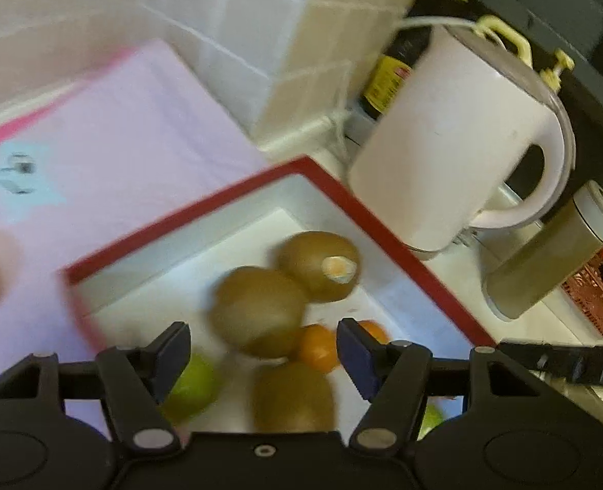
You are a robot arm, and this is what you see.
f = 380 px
Does the camera see the surface at (185, 79) at a greater distance than the surface at (21, 238)?
1) No 2) Yes
=> 2)
Does the camera see the surface at (279, 261) at a greater distance than the surface at (457, 224)?
1) Yes 2) No
=> 2)
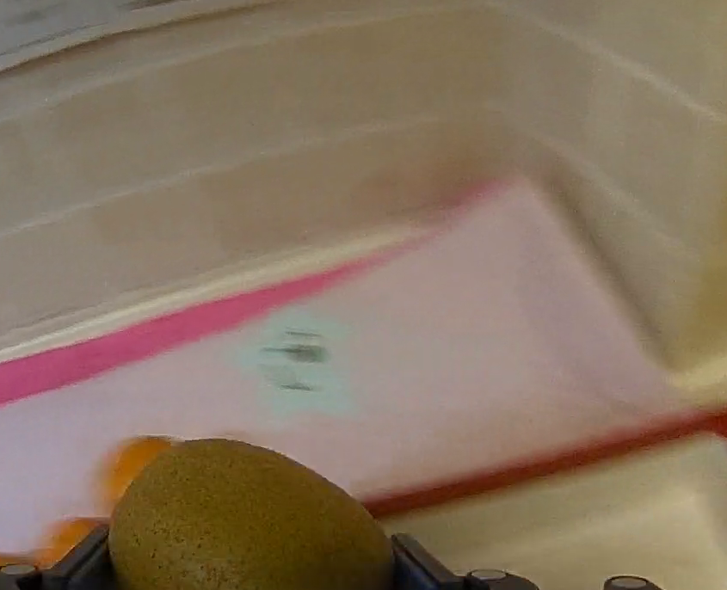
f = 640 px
Does the camera see the surface at (302, 433) at a greater distance than the surface at (479, 536)?
1) Yes 2) No
=> 1)
Does the camera see the surface at (231, 299) at a greater distance than the surface at (641, 100)?
1) Yes 2) No
=> 1)
